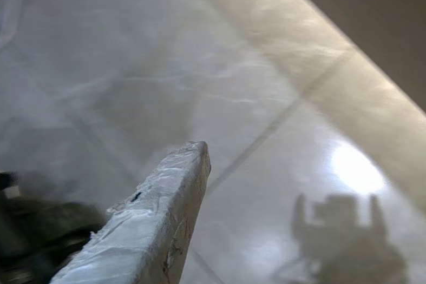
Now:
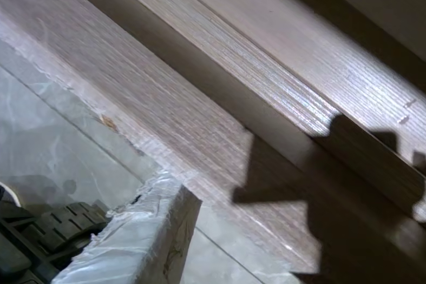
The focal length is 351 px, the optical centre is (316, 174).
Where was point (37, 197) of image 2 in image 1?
[38, 192]
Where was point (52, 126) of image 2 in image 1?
[64, 128]
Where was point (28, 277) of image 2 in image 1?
[23, 263]
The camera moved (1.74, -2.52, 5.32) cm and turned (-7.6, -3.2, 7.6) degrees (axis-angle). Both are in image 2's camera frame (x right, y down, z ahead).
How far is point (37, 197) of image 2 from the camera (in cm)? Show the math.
Same point in image 1: (38, 192)
Lens distortion: too large to triangulate
Estimated depth ≈ 61.7 cm
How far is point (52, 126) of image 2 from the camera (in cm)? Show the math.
Same point in image 1: (64, 128)
Lens distortion: too large to triangulate
Estimated depth ≈ 60.1 cm
